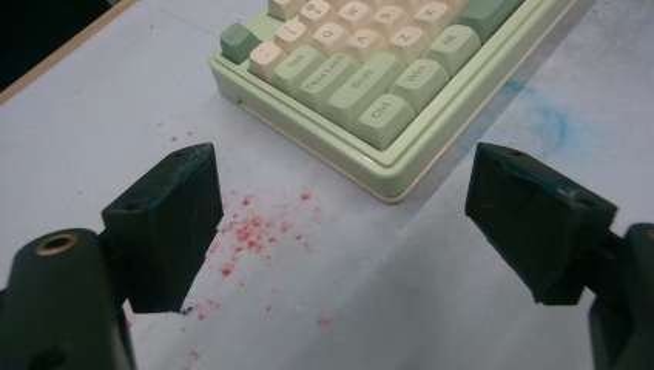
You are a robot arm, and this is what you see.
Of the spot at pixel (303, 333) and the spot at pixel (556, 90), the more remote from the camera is the spot at pixel (556, 90).
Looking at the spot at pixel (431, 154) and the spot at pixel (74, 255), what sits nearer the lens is the spot at pixel (74, 255).
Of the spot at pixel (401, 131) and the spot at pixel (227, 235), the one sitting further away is the spot at pixel (227, 235).
